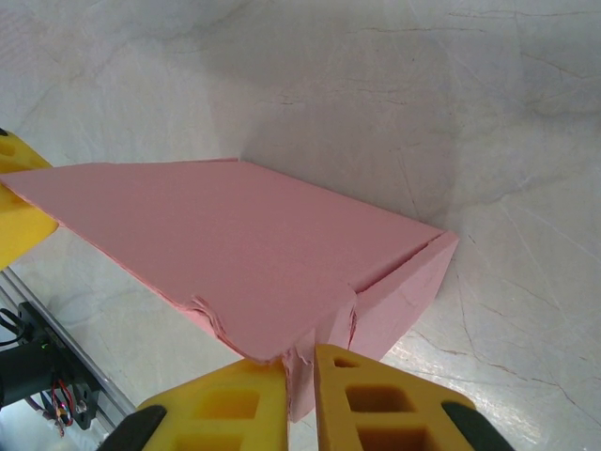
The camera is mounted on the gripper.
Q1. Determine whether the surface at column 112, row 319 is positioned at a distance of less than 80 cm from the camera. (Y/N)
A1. Y.

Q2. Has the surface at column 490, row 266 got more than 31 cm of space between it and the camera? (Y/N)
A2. N.

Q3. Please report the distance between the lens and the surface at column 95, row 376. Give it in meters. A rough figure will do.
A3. 0.43 m or so.

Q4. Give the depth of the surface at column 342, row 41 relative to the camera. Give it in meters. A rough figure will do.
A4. Estimated at 0.21 m.

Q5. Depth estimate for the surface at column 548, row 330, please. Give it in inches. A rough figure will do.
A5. I'd estimate 7 in.

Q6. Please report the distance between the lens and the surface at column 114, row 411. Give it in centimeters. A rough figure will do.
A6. Roughly 41 cm.

